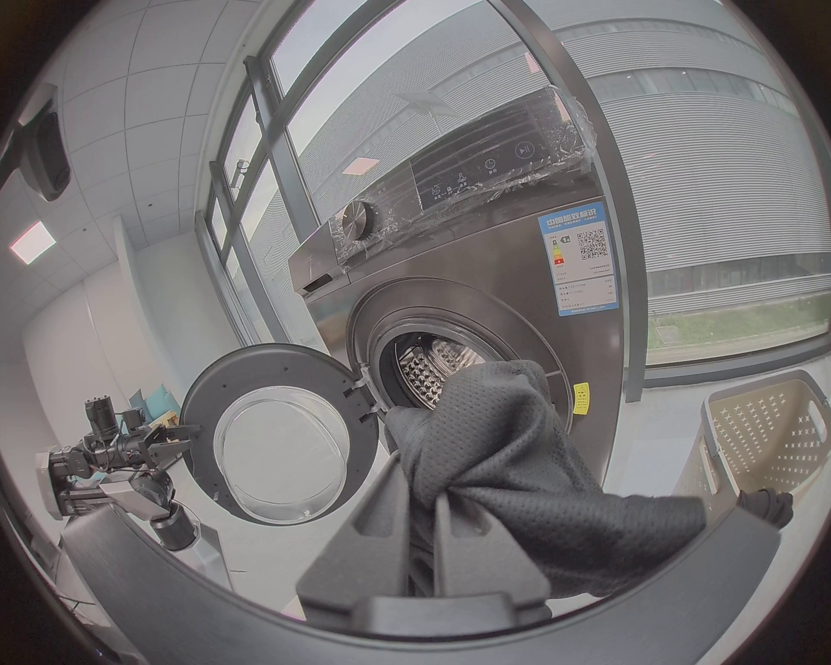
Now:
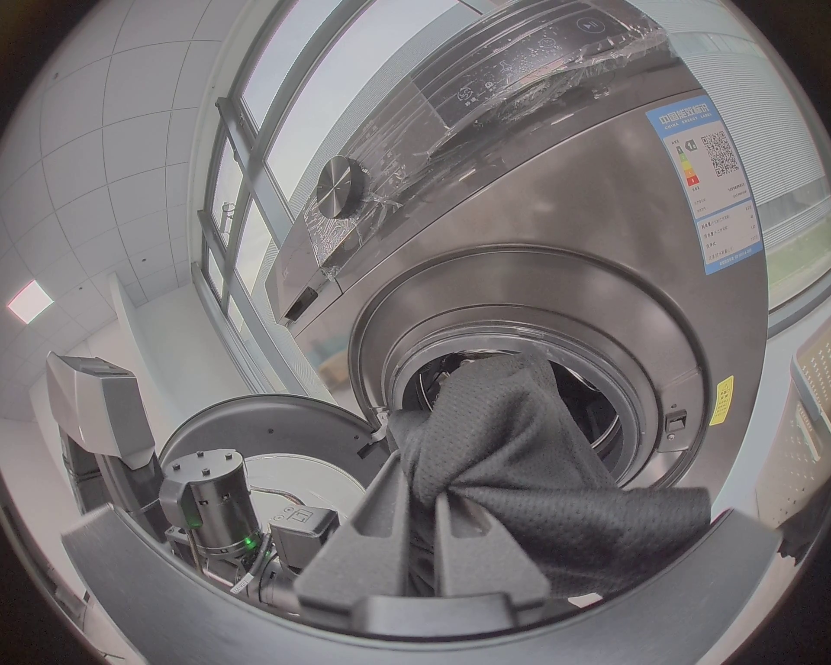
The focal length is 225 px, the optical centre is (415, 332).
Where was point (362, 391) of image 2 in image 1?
[353, 351]
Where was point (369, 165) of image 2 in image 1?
[378, 210]
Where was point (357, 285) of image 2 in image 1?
[361, 280]
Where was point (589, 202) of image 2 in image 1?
[493, 266]
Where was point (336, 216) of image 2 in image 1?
[354, 239]
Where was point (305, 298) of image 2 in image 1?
[322, 280]
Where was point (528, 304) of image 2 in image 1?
[457, 312]
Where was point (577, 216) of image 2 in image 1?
[485, 272]
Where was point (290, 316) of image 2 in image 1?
[307, 289]
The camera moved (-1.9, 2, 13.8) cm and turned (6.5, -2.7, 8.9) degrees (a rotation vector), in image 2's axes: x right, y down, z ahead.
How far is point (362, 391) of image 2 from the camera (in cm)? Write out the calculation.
Same point in image 1: (353, 351)
Lens distortion: small
Without the rotation = (353, 351) rotated by (-6.5, 2.7, -8.9) degrees = (369, 385)
Disparity in x = 369 - 362 = 7 px, too small to triangulate
Depth ~ 34.9 cm
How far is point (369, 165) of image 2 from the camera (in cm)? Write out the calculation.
Same point in image 1: (378, 210)
Lens distortion: too large to triangulate
Depth ~ 16.1 cm
